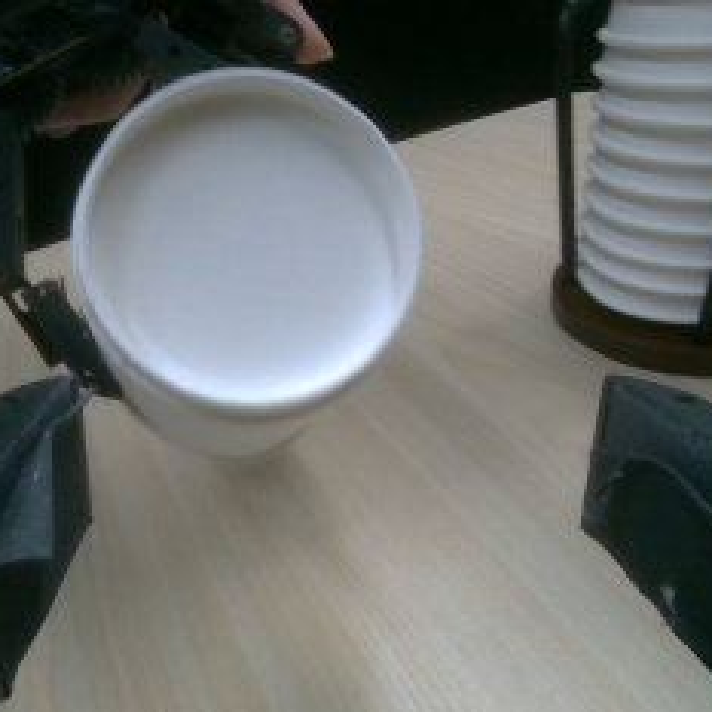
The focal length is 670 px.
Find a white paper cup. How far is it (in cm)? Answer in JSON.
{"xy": [249, 227], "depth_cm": 11.6}
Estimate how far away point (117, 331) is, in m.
0.106
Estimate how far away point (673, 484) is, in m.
0.077
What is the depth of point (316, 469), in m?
0.242
